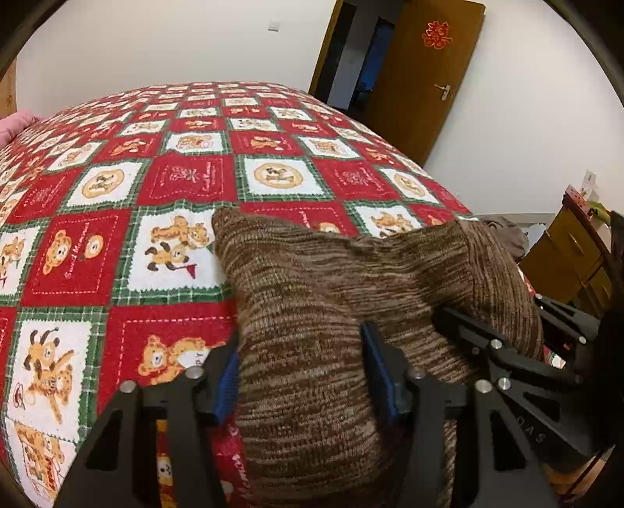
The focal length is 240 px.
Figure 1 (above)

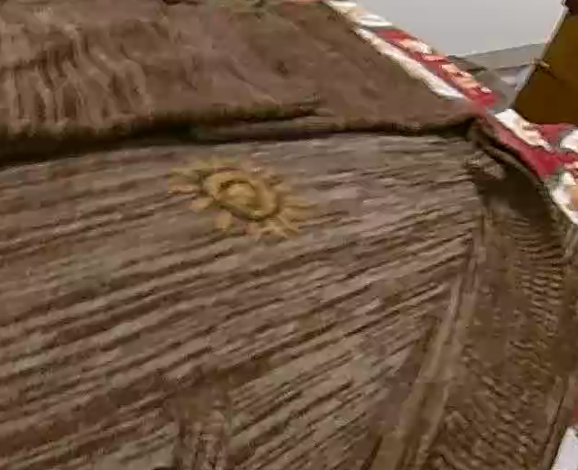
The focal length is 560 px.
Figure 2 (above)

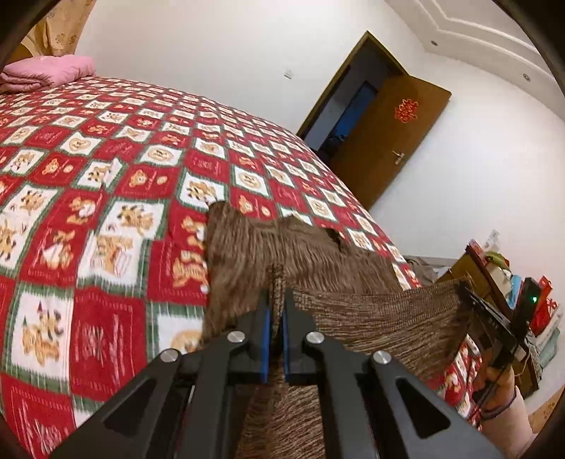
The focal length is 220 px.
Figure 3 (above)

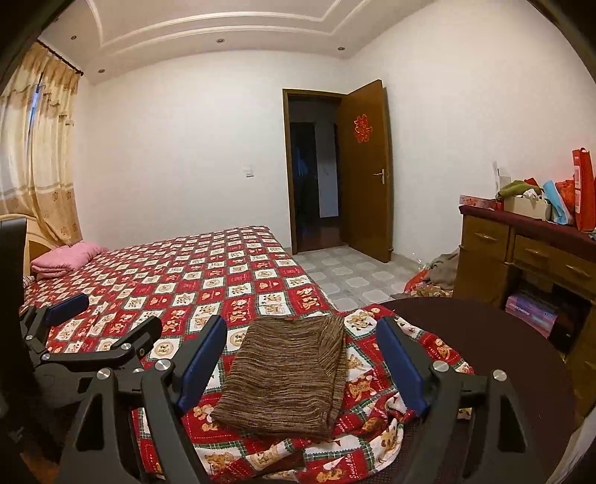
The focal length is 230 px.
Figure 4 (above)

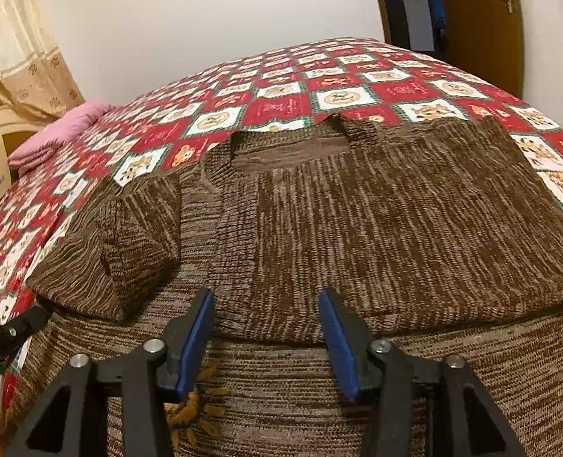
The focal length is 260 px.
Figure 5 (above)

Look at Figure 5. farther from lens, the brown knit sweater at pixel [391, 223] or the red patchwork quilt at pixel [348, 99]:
The red patchwork quilt
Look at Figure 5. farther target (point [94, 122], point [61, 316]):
Point [94, 122]
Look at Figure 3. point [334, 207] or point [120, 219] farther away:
Point [334, 207]
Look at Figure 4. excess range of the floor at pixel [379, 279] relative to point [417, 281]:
437 millimeters
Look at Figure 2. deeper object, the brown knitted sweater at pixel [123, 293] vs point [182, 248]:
Point [182, 248]
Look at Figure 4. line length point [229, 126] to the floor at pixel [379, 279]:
2288 millimeters
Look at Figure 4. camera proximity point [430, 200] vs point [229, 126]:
Point [430, 200]
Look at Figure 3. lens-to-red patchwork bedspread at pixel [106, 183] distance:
240 millimeters
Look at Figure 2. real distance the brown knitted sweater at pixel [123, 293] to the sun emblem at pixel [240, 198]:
75 millimeters
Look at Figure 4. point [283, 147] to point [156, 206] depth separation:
352 millimeters
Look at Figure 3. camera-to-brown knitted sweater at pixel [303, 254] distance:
327 millimeters
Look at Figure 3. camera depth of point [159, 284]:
188 millimeters
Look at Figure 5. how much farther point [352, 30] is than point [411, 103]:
1340 millimeters
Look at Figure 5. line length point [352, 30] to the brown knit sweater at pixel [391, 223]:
2226 millimeters
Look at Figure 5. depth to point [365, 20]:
1550 millimeters
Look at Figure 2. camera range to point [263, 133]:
267 millimeters
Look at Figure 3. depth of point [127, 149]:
318 millimeters
